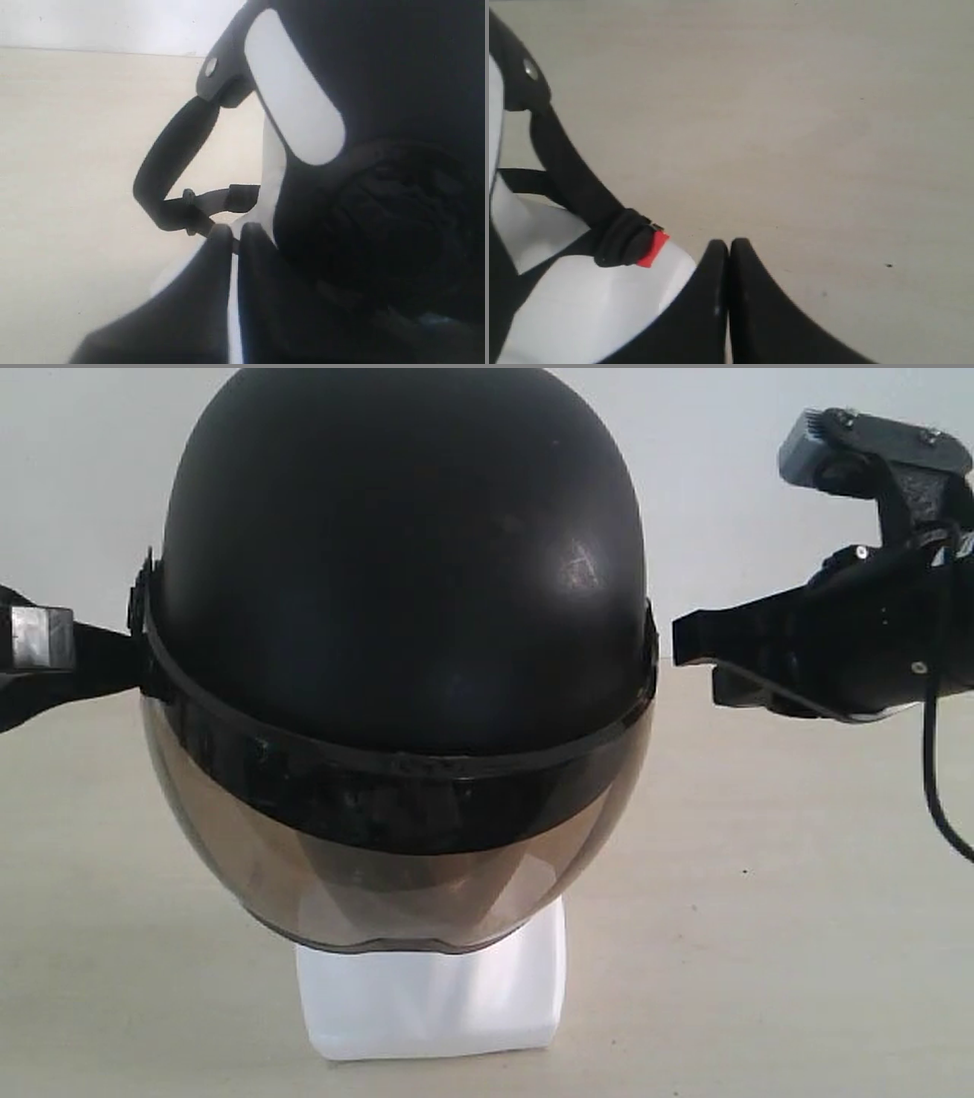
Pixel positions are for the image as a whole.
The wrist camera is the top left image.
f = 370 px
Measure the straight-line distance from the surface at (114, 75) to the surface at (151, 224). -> 25.9 cm
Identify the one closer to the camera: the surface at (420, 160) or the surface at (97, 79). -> The surface at (420, 160)
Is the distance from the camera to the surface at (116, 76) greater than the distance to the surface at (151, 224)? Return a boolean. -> True
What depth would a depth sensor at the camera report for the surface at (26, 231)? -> 37.4 cm
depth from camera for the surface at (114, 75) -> 56.4 cm
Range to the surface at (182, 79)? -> 61.4 cm
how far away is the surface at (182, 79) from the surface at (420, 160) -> 56.4 cm
